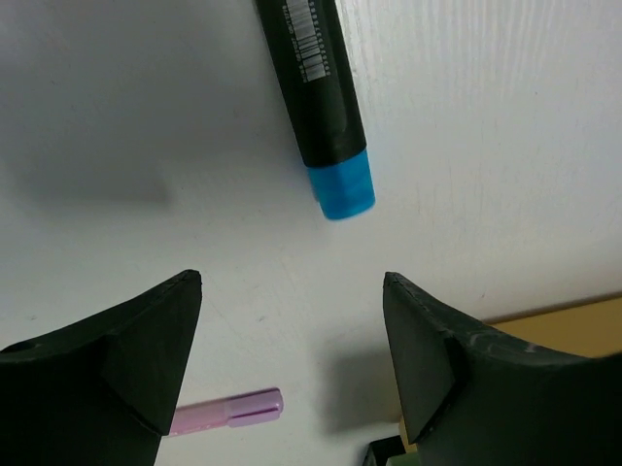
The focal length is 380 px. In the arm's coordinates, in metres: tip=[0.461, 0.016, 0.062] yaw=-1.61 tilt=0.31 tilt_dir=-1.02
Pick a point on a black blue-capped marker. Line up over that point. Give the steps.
Black blue-capped marker: pixel (325, 107)
Spot straight below the gripper: (267, 206)
Offset right in the image: about 0.023 m
Offset up in the image: about 0.054 m
Image right, in the arm's axes = (cos(yaw), sin(yaw)) = (cos(-1.61), sin(-1.61)) = (-0.039, -0.999)
Image up, in the arm's axes = (-sin(yaw), cos(yaw)) = (0.999, -0.039)
Move = offset right * image right + offset up * image up = 0.023 * (-0.039, -0.999) + 0.054 * (0.999, -0.039) = (0.053, -0.025) m
Target = tip + move = (0.461, 0.016) + (0.053, -0.025) = (0.514, -0.009) m
Length of the move = sqrt(0.053^2 + (-0.025)^2) = 0.059 m
Lined up before moving (within 0.02 m)? 0.059 >= 0.02, so no
